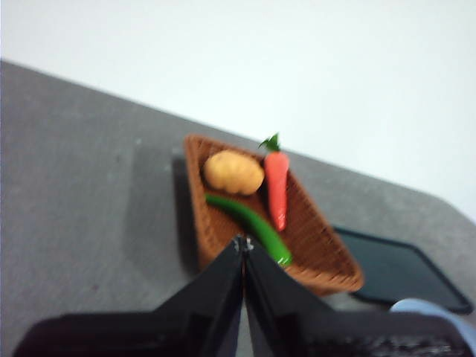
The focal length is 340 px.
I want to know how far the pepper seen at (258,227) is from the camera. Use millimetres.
423 mm
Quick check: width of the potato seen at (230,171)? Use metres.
0.061 m
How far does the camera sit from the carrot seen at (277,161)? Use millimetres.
544 mm
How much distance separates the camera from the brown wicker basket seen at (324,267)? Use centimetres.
41.0 cm
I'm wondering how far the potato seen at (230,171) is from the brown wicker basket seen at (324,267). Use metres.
0.183 m
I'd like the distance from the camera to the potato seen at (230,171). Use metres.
0.487 m
